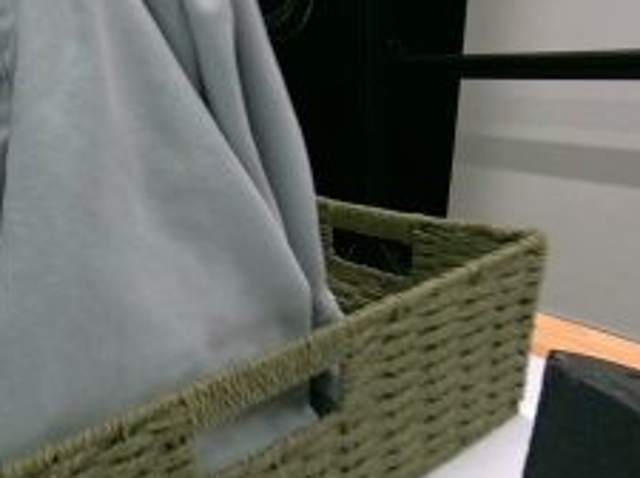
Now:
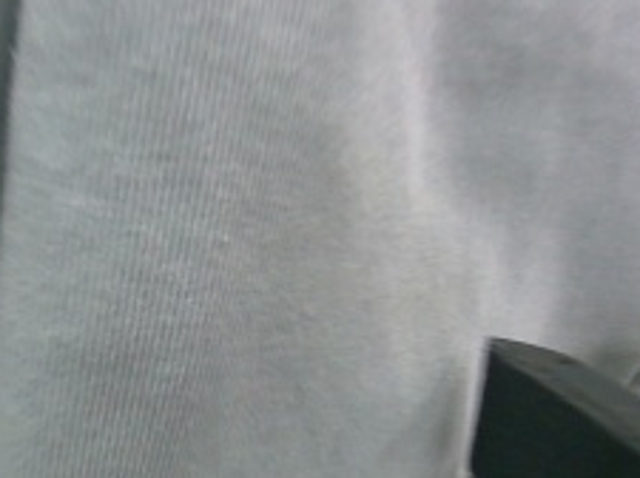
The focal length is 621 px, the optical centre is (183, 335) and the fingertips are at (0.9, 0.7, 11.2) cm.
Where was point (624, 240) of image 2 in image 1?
[261, 255]
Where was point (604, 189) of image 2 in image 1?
[239, 233]
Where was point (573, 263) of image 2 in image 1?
[240, 265]
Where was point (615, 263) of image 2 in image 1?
[262, 266]
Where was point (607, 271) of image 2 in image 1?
[260, 270]
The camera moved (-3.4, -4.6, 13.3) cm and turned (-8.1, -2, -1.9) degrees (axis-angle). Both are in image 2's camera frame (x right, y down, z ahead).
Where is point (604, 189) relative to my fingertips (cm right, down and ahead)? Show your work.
Same point in image 1: (239, 233)
Lens distortion: small
Corrected for the turn = (239, 233) rotated by (8.1, 2, 1.9) degrees = (268, 142)
Shift in x = 268 - 604 = -336 px
Pixels from centre = 268 - 183 = 85 px
Depth = (focal length * move right - pixels from centre * move ahead) / shift = (621 * (-3.4) - 85 * 13.3) / (-336) = (-2111.4 - 1130.5) / (-336) = -3241.9 / (-336) = 9.6 cm
Right of the camera = (x - centre x) * depth / focal length = (604 - 183) * 9.6 / 621 = 6.5 cm
Down from the camera = (y - centre y) * depth / focal length = (189 - 335) * 9.6 / 621 = -2.3 cm
Offset = (right, down, depth) - fingertips = (6.5, -2.3, 9.6) - (0.9, 0.7, 11.2) = (5.6, -3.0, -1.6) cm
Between the fingers? no
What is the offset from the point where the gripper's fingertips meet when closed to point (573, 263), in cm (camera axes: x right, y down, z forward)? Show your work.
Same point in image 1: (240, 265)
Lens distortion: small
Corrected for the turn = (240, 265) rotated by (8.1, 2, 1.9) degrees = (268, 176)
Shift in x = 268 - 573 = -305 px
Pixels from centre = 268 - 183 = 85 px
Depth = (focal length * move right - pixels from centre * move ahead) / shift = (621 * (-3.4) - 85 * 13.3) / (-305) = (-2111.4 - 1130.5) / (-305) = -3241.9 / (-305) = 10.6 cm
Right of the camera = (x - centre x) * depth / focal length = (573 - 183) * 10.6 / 621 = 6.7 cm
Down from the camera = (y - centre y) * depth / focal length = (263 - 335) * 10.6 / 621 = -1.2 cm
Offset = (right, down, depth) - fingertips = (6.7, -1.2, 10.6) - (0.9, 0.7, 11.2) = (5.8, -1.9, -0.6) cm
Between the fingers? no
